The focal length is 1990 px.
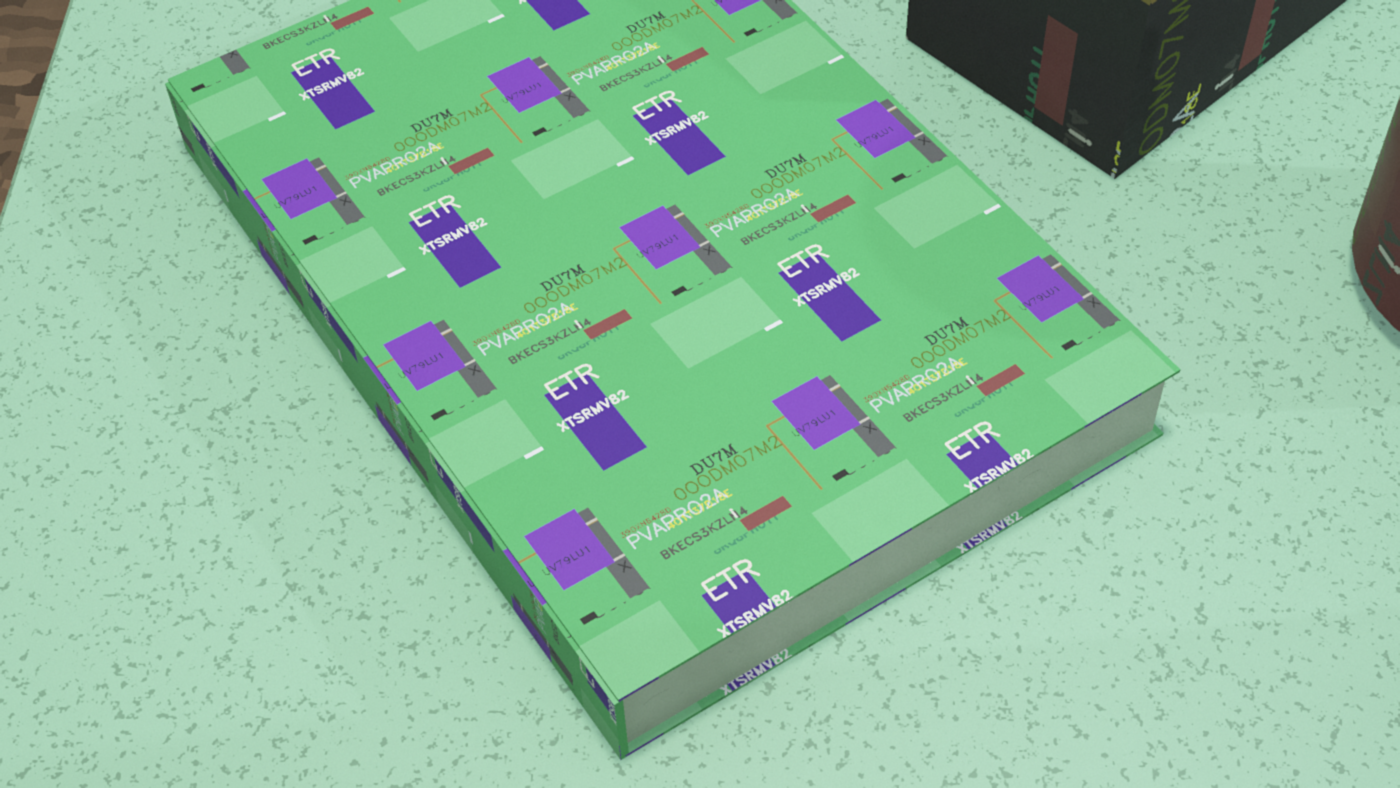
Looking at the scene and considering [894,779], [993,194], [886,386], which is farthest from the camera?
[993,194]

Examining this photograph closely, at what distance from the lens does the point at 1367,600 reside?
16.38 inches

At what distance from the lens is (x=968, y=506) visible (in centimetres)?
41.5

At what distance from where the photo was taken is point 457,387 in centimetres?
42.7

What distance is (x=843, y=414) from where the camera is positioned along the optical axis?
16.52 inches

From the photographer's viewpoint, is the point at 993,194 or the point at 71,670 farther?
the point at 993,194

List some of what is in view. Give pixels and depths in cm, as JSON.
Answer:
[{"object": "book", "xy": [667, 317], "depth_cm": 43.7}]

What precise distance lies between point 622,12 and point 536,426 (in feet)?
0.43

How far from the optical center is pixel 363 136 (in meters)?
0.47

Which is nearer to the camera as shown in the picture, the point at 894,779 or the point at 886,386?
the point at 894,779

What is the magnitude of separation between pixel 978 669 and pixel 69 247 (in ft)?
0.80

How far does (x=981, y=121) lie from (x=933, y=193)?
0.06 meters

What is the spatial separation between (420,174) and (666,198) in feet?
0.19

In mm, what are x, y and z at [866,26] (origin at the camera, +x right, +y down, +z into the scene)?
(44, -98, 529)

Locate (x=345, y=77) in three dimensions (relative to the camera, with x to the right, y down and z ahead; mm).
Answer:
(-87, -78, 487)

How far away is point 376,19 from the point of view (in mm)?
500

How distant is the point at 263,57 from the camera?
49.2 cm

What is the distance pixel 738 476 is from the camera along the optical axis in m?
0.41
